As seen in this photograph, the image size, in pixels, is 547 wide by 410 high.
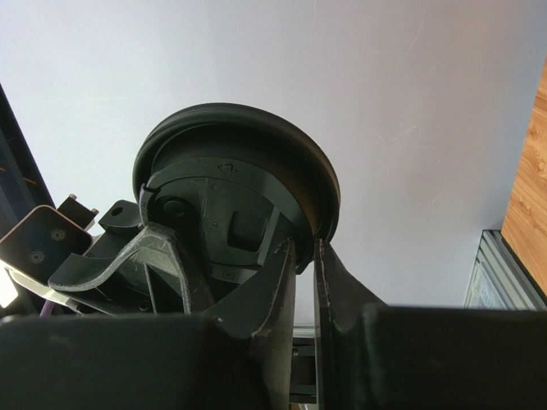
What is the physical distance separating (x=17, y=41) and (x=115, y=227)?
63.0 cm

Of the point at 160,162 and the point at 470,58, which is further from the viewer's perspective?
the point at 470,58

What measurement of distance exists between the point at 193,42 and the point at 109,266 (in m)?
0.527

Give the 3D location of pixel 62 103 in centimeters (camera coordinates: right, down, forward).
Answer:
(-39.5, -19.2, 72.1)

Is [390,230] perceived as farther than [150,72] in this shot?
Yes

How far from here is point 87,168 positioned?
2.590 feet

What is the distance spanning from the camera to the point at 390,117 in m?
0.644

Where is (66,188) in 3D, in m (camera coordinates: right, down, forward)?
(-0.440, -0.035, 0.822)

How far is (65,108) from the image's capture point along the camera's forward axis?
726mm

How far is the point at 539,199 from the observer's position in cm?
53.5

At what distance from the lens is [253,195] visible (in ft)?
0.458

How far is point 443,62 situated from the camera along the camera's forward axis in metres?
0.585

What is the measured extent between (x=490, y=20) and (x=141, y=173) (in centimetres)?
61.7

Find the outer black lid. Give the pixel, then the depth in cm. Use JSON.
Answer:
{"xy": [235, 171], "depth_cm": 13.4}

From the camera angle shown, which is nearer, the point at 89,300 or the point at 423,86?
the point at 89,300

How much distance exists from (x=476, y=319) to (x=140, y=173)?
151 mm

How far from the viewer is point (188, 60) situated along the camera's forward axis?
2.114ft

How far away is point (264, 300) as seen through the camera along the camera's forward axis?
8.5 cm
